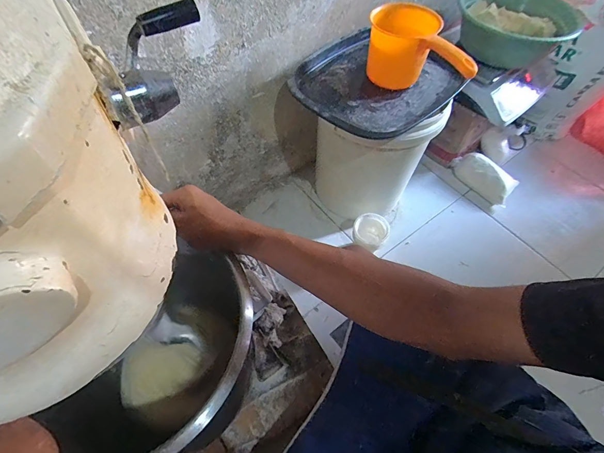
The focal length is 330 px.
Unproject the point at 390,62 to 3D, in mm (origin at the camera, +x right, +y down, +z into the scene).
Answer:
(186, -345, 691)

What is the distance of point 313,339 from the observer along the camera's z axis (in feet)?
2.322

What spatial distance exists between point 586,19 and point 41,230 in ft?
5.228

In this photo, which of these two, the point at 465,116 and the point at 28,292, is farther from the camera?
the point at 465,116

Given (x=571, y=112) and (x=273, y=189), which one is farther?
(x=571, y=112)

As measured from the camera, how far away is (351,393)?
0.529m

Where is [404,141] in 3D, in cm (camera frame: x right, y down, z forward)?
(21.4, -17.7, 68.7)

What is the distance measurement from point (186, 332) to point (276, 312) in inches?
7.21

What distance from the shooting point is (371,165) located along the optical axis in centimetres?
74.4

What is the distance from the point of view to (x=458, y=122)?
39.82 inches

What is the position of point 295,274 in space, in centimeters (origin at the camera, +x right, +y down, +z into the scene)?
(-0.8, 5.4, 36.9)

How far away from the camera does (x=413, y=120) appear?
659 mm

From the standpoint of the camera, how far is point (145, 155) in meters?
0.666

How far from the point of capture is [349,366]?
0.556 meters

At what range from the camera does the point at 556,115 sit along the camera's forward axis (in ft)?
3.915

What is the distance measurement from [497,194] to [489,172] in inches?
3.09

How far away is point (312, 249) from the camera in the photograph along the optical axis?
0.357 m

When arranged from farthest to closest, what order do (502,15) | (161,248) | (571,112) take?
(571,112), (502,15), (161,248)

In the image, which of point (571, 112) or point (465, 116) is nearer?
point (465, 116)

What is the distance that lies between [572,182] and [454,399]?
1220mm

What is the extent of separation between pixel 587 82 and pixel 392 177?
0.921m

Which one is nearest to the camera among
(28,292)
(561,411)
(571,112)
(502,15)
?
(28,292)

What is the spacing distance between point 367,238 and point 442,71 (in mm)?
438
